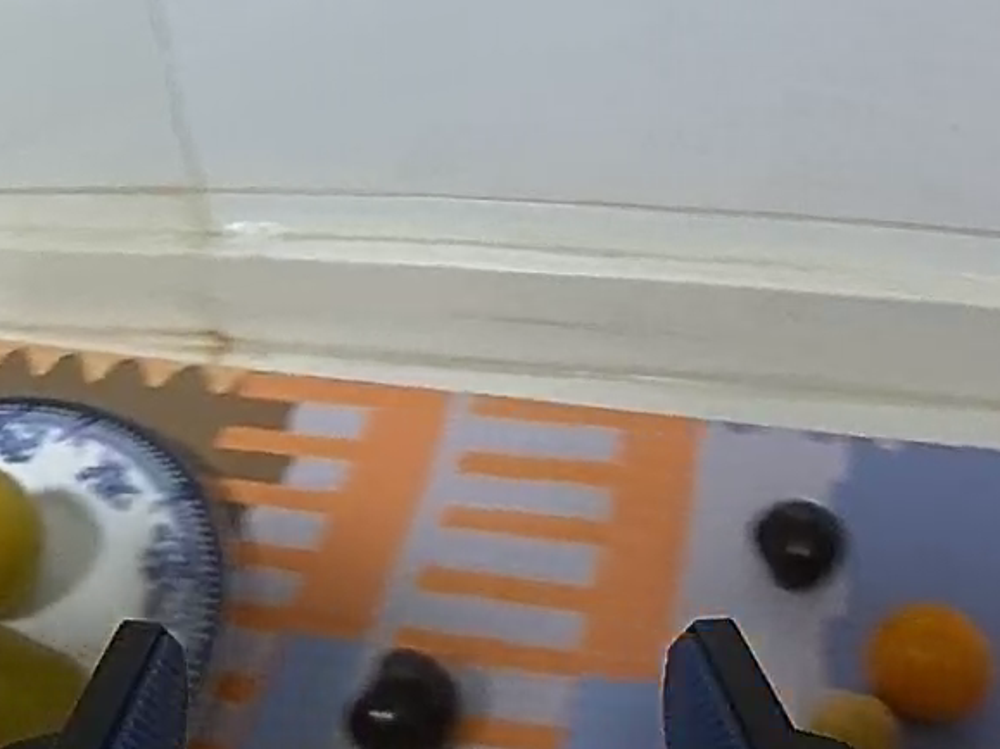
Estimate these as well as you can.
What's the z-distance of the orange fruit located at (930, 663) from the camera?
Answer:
24.3 centimeters
